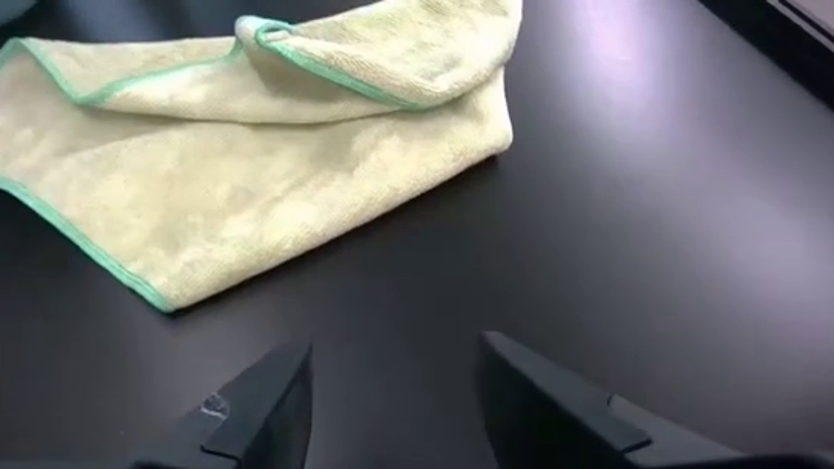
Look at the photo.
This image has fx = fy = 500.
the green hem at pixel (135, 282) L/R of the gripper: Left
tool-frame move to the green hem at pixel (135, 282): Left by 0.126 m, down by 0.037 m, forward by 0.142 m
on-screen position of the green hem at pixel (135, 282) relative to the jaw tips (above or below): Above
